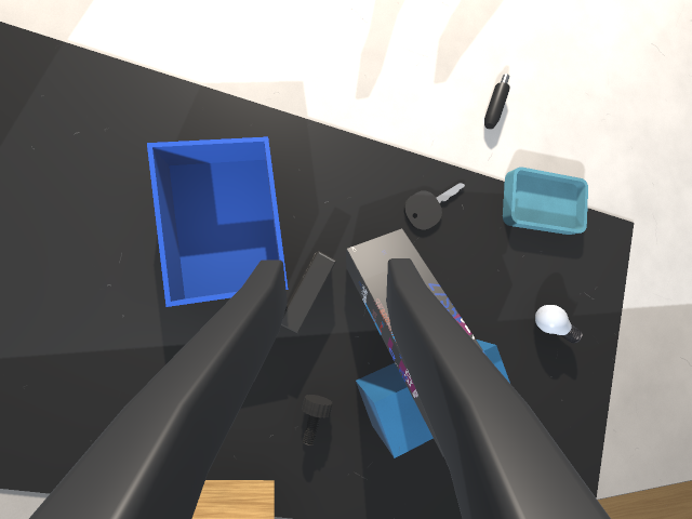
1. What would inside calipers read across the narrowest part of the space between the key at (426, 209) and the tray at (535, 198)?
Approx. 3.6 cm.
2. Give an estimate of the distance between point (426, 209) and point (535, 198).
Approx. 9.6 cm.
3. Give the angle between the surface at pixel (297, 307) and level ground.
Approx. 0 degrees.
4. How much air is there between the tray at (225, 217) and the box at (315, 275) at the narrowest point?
Approx. 0.6 cm.
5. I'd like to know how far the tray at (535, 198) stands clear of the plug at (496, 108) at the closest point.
Approx. 3.6 cm.
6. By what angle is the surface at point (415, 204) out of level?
Approx. 0 degrees.
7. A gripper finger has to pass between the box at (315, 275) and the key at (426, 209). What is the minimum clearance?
Approx. 6.6 cm.
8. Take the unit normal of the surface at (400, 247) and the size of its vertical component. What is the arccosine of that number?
Approx. 31 degrees.
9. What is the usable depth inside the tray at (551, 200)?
Approx. 0.8 cm.
